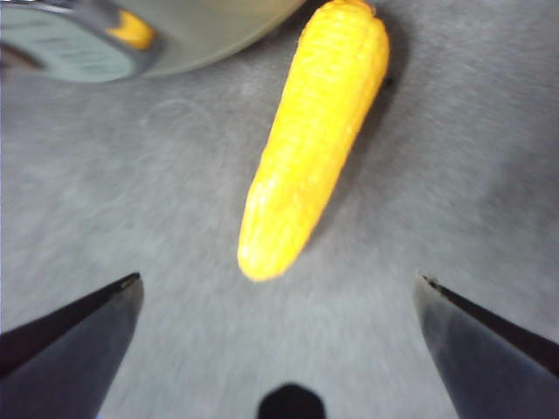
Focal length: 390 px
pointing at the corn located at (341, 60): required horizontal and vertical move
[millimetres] Needs 23 mm to the right and 70 mm up to point at the corn.
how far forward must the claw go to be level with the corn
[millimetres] 64 mm forward.
